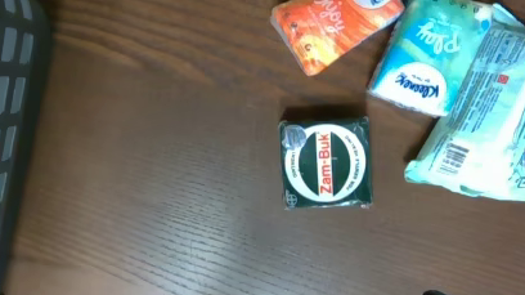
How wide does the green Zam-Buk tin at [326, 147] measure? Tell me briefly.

60 mm, roughly.

